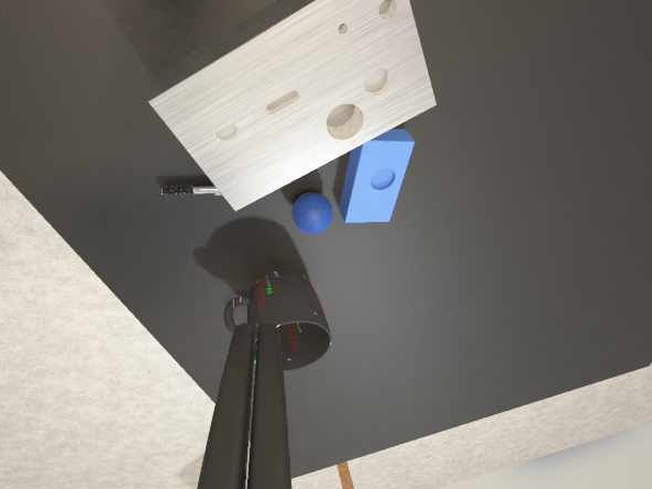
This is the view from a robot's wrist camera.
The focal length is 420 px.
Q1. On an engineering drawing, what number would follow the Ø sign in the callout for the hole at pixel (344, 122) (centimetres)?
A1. about 2.9 centimetres

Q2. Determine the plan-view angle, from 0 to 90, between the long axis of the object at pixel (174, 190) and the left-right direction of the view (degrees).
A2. about 8°

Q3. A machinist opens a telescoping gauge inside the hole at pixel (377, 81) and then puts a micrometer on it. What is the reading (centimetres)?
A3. about 2.0 centimetres

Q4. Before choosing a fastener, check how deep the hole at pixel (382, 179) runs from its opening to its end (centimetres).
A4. about 0.4 centimetres

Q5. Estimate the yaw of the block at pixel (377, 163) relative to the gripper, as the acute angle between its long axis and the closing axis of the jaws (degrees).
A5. about 84°

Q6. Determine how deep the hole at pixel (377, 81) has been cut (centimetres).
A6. about 0.6 centimetres

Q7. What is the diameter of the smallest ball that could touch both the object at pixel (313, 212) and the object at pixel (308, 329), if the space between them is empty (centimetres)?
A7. about 7.2 centimetres

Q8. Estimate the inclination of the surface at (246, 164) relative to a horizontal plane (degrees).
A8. about 0°

